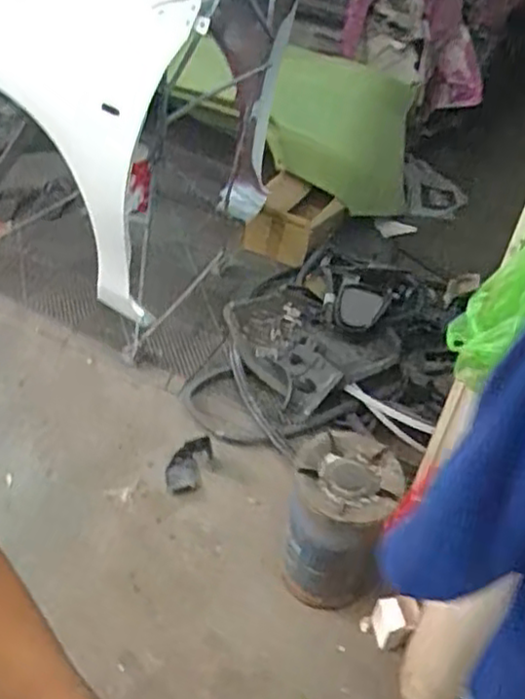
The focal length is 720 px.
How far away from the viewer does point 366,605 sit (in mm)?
1549

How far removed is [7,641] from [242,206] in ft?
6.065

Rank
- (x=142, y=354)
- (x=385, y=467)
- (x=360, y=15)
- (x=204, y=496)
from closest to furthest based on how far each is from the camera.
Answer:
(x=385, y=467) → (x=204, y=496) → (x=142, y=354) → (x=360, y=15)

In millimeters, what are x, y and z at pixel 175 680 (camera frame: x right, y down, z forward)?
(-178, 678, 1483)

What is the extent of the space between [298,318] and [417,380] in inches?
15.45

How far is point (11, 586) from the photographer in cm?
49.5

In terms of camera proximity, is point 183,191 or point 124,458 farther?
point 183,191

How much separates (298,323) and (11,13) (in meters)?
1.094

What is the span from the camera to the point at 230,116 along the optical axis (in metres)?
2.392

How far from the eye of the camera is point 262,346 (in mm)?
2130

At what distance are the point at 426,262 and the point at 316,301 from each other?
0.591 meters

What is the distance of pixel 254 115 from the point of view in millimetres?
1978

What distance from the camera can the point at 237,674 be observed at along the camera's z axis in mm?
1488

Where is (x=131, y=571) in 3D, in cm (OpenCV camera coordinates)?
(-29.4, 50.1, 162.6)

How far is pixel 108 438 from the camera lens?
1.843 metres

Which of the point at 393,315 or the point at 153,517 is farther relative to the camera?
the point at 393,315

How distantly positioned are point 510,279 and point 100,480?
1076 mm

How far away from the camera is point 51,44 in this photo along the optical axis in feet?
4.824

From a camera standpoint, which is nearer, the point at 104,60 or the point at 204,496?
the point at 104,60

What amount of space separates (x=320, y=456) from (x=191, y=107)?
5.337 feet

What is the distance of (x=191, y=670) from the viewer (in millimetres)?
1494

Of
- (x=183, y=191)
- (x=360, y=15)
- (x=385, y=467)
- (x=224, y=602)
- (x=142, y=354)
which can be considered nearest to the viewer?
(x=385, y=467)

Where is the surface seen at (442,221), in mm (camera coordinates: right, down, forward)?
(669, -476, 2655)
